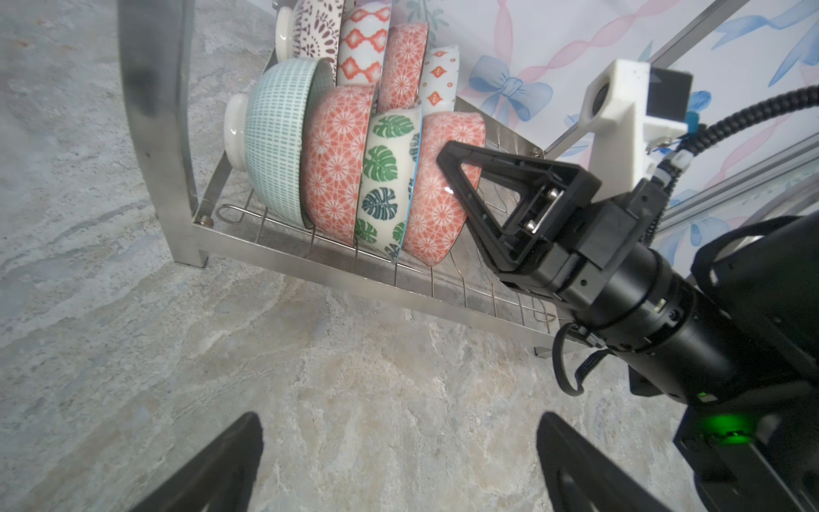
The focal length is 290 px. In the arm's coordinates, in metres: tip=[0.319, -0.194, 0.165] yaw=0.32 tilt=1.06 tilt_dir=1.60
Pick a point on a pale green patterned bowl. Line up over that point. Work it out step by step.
Pale green patterned bowl: pixel (291, 88)
Where the gripper would land: (305, 435)
Gap right in the picture ~ -0.060 m
Gap up in the picture ~ 0.163 m
Picture right, in the arm's axes = (cos(yaw), sin(yaw)) = (cos(0.32), sin(0.32)) = (0.949, 0.315)
Picture up, in the arm's axes = (-sin(yaw), cos(yaw)) = (-0.315, 0.949)
Move = gap right * picture right + gap up * picture up = -0.060 * (0.949, 0.315) + 0.163 * (-0.315, 0.949) = (-0.108, 0.136) m
Target = tip + move = (0.319, -0.194) + (-0.108, 0.136) = (0.211, -0.058) m
Length of the move = sqrt((-0.108)**2 + 0.136**2) = 0.174 m
Already lined up (within 0.02 m)? 0.174 >= 0.02, so no
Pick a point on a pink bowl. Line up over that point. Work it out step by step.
Pink bowl: pixel (337, 125)
Where the gripper would land: (305, 435)
Gap right in the picture ~ -0.031 m, ignoring height (the point only appears right of the landing spot because of the viewpoint)
Gap up in the picture ~ 0.155 m
Picture right, in the arm's axes = (cos(yaw), sin(yaw)) = (cos(0.32), sin(0.32)) = (0.949, 0.315)
Picture up, in the arm's axes = (-sin(yaw), cos(yaw)) = (-0.315, 0.949)
Move = gap right * picture right + gap up * picture up = -0.031 * (0.949, 0.315) + 0.155 * (-0.315, 0.949) = (-0.078, 0.137) m
Target = tip + move = (0.319, -0.194) + (-0.078, 0.137) = (0.241, -0.057) m
Length of the move = sqrt((-0.078)**2 + 0.137**2) = 0.158 m
Already lined up (within 0.02 m)? 0.158 >= 0.02, so no
